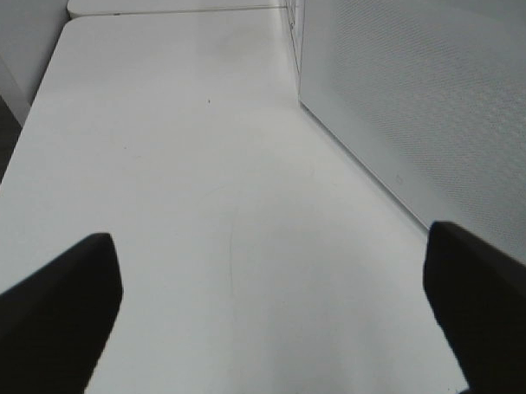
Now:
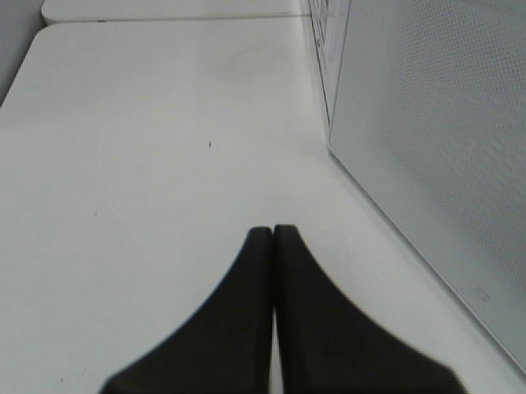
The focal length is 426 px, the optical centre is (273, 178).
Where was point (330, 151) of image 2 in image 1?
[300, 102]
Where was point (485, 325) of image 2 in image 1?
[405, 207]
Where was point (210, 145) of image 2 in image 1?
[209, 101]
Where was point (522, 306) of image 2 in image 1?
[420, 182]
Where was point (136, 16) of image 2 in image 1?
[145, 10]
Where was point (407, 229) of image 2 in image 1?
[354, 150]
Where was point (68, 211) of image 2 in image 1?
[107, 150]
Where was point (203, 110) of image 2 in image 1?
[203, 78]
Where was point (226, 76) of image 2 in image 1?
[220, 53]
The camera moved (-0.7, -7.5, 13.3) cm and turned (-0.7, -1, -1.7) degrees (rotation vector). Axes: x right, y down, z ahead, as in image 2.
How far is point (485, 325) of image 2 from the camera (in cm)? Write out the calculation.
Match in image 1: (405, 207)
Lens distortion: small
Without the rotation = (405, 207) rotated by (0.7, 1, 1.7) degrees = (412, 206)
Disparity in y = 206 - 325 = -119 px
Pixels from centre = 206 - 178 = 28 px
Depth = (focal length * move down - pixels from centre * move ahead) / disparity = (426 * (-7.5) - 28 * 13.3) / (-119) = (-3195 - 372.4) / (-119) = -3567.4 / (-119) = 30.0 cm
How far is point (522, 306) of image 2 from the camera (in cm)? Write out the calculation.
Match in image 1: (420, 182)
Lens distortion: small
Without the rotation = (420, 182) rotated by (0.7, 1, 1.7) degrees = (428, 181)
Disparity in y = 181 - 306 = -125 px
Pixels from centre = 181 - 178 = 3 px
Depth = (focal length * move down - pixels from centre * move ahead) / disparity = (426 * (-7.5) - 3 * 13.3) / (-125) = (-3195 - 39.9) / (-125) = -3234.9 / (-125) = 25.9 cm
